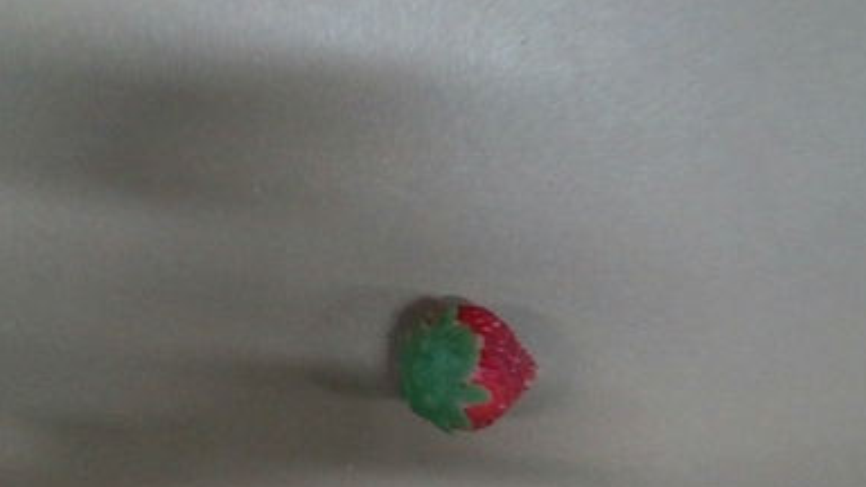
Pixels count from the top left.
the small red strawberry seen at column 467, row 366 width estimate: 32 millimetres.
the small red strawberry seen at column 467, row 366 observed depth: 224 millimetres.
